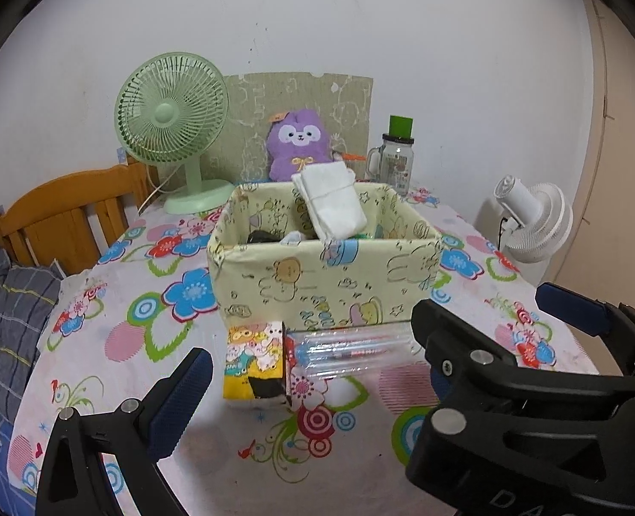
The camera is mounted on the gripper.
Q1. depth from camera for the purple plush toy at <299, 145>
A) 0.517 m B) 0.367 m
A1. A

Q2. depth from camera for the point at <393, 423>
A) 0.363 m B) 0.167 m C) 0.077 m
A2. B

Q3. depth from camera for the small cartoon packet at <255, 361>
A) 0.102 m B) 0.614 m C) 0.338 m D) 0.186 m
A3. D

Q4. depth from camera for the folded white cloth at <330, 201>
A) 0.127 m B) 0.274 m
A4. B

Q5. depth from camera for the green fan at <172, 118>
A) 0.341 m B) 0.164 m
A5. A

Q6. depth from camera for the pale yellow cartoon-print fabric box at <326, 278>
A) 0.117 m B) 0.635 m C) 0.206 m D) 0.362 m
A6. C

